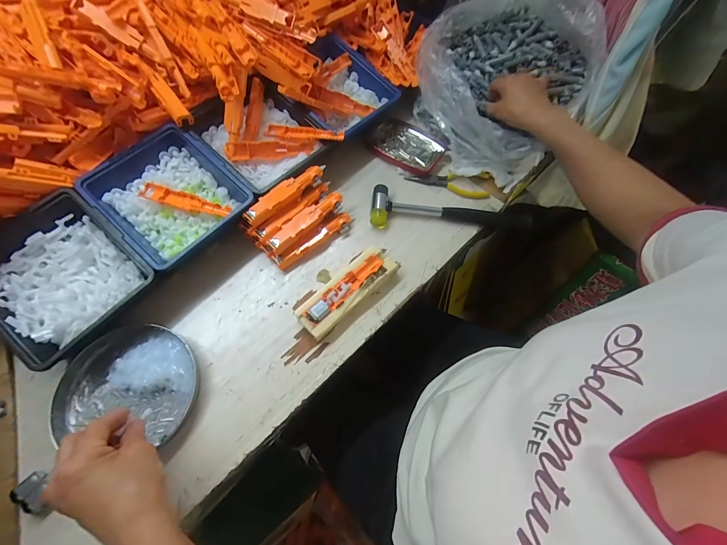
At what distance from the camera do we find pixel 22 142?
36.8cm

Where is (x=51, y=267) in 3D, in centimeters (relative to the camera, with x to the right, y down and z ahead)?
(-36.2, -0.6, 37.4)

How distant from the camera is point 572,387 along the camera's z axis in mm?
225

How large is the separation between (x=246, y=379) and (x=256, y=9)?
491 mm

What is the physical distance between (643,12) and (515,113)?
0.505 feet

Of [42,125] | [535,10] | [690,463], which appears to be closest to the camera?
[690,463]

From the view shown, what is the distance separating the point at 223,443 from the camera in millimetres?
346

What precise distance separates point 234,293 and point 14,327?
0.215 meters

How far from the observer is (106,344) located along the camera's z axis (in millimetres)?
391

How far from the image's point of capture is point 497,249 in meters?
0.757

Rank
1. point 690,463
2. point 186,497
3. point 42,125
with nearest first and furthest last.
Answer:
point 690,463
point 186,497
point 42,125

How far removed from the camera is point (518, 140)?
45.7 centimetres

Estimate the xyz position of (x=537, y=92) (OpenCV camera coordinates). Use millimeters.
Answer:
(238, -246, 439)

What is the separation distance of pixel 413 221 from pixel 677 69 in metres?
0.413

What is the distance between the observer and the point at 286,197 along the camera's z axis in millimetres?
419

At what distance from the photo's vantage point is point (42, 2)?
1.322ft

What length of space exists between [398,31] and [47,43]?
0.473 meters

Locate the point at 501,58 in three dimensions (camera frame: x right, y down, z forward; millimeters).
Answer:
(224, -348, 523)

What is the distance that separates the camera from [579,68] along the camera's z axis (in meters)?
0.495

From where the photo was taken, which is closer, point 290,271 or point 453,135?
point 290,271

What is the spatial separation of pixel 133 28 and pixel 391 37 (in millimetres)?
371

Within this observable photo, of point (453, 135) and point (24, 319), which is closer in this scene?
point (24, 319)

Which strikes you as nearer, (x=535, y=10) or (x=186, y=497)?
(x=186, y=497)
